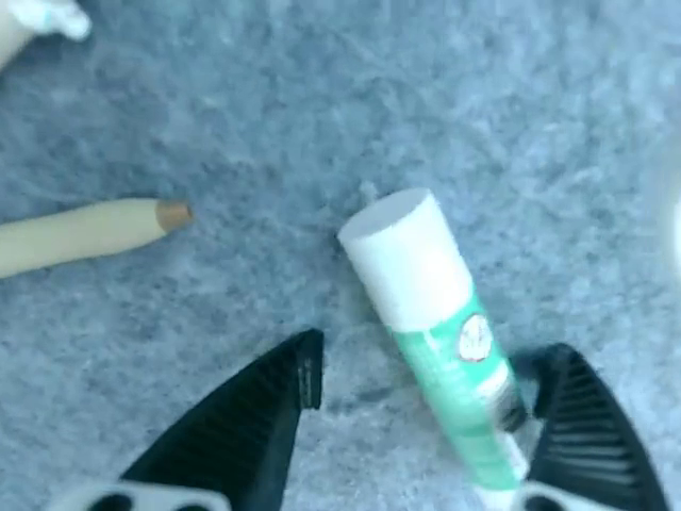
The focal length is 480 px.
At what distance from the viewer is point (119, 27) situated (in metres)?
0.093

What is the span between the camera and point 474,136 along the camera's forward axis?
0.326 feet

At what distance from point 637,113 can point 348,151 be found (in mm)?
59

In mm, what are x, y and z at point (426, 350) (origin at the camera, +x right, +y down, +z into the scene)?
(16, 21, 104)

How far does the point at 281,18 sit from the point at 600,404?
0.315 feet

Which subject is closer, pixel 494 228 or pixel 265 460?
pixel 265 460

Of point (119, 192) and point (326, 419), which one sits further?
point (326, 419)

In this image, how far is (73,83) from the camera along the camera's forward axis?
96 millimetres

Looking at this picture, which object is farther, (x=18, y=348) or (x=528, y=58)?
(x=18, y=348)

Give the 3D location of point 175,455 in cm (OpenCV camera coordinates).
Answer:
(-3.1, 3.5, 8.3)

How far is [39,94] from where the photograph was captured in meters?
0.097

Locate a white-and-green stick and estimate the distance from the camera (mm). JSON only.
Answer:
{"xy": [426, 309], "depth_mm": 99}

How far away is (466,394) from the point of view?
0.108 m

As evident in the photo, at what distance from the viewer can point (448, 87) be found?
0.096m

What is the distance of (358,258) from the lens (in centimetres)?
9.9

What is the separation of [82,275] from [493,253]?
0.315 ft

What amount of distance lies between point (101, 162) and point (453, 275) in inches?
3.08

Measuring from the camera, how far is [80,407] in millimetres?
129
